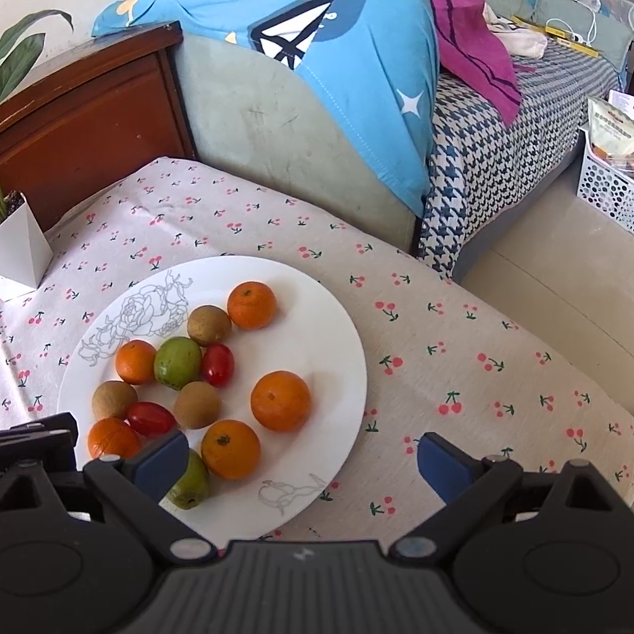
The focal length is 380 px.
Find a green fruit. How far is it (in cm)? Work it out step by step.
Position in the image: (177, 360)
Edge pixels: (173, 388), (181, 336)
Size in the image = √((181 - 173)² + (388 - 336)²) = 53 px
Actual size ≈ 3.2 cm
Distance from the camera = focal length · actual size / size in the image = 380 · 3.2 / 53 = 22.9 cm
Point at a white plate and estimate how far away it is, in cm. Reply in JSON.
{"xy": [312, 337], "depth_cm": 24.0}
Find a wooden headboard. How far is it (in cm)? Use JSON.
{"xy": [103, 110], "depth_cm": 34.1}
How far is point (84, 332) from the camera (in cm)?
27.9
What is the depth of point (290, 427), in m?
0.199
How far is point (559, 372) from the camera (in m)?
0.218
